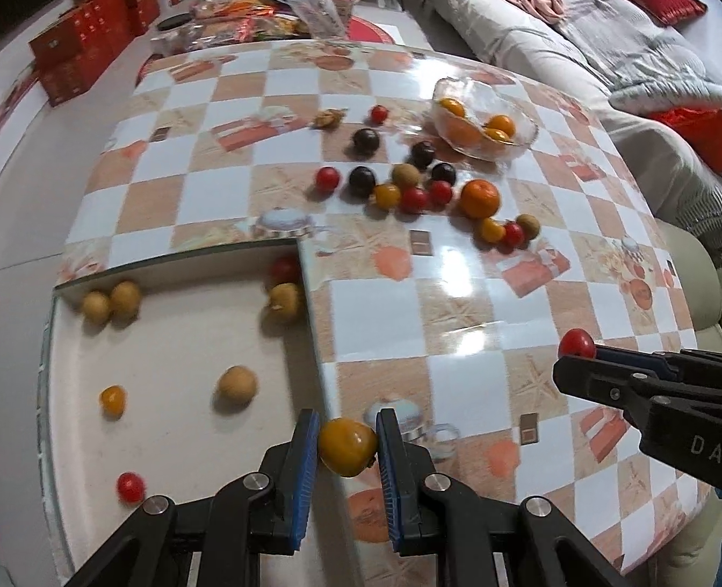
depth from camera for the yellow tomato at x=346, y=446
Reply in plain English. As far as I can tell, the yellow tomato at x=346, y=446 is 10.5 cm from the camera.
Which is at a greater distance from the camera, the white tray at x=183, y=450 or pixel x=166, y=273? Reply in plain English. Of the white tray at x=183, y=450 and pixel x=166, y=273, the one farther from the camera is pixel x=166, y=273.
What depth would a depth sensor at the camera report for pixel x=138, y=376? Reply in plain English. Along the camera's viewing axis, pixel x=138, y=376 is 19.8 cm out.
